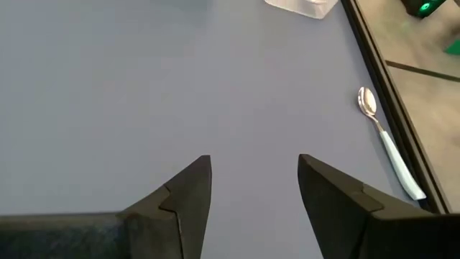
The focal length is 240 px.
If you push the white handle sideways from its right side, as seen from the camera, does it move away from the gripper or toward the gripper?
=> toward the gripper
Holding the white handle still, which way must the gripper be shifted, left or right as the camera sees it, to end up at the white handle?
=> right
